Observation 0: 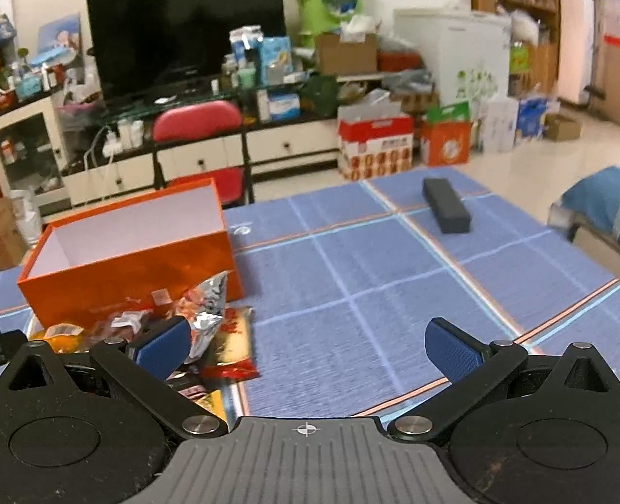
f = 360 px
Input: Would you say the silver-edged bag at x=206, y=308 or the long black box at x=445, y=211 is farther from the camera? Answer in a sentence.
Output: That's the long black box.
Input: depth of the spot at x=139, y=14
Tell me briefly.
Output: 1395 millimeters, roughly.
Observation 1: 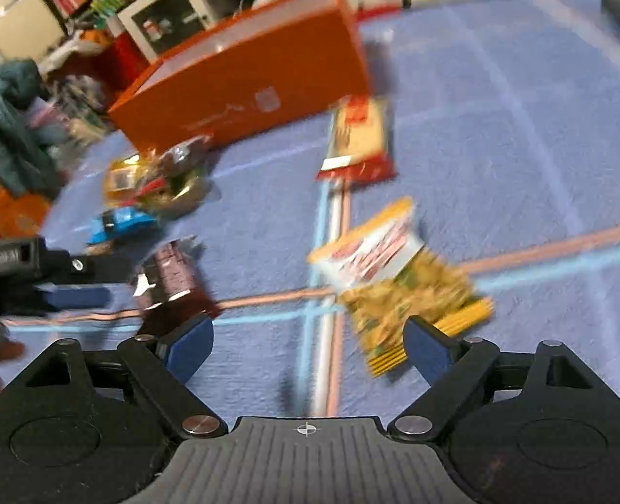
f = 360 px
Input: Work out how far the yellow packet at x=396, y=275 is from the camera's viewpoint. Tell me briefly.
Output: Roughly 189 millimeters from the viewpoint.
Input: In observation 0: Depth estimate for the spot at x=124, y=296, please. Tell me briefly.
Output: Approximately 403 millimeters.
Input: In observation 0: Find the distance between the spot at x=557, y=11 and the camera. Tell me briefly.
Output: Roughly 1998 millimeters.
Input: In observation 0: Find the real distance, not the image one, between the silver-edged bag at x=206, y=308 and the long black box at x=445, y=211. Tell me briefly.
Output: About 399 millimeters apart.
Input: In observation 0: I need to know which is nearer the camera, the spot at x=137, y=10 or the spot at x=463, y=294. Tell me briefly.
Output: The spot at x=463, y=294, I think.
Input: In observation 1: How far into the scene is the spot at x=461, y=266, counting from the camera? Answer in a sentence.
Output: The spot at x=461, y=266 sits about 196 millimeters away.
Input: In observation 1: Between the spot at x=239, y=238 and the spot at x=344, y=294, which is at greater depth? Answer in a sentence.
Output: The spot at x=239, y=238, it's more distant.
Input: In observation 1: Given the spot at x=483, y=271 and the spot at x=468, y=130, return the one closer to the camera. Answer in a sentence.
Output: The spot at x=483, y=271 sits closer.
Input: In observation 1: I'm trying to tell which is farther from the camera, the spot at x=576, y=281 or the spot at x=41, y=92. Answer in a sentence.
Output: I think the spot at x=41, y=92.
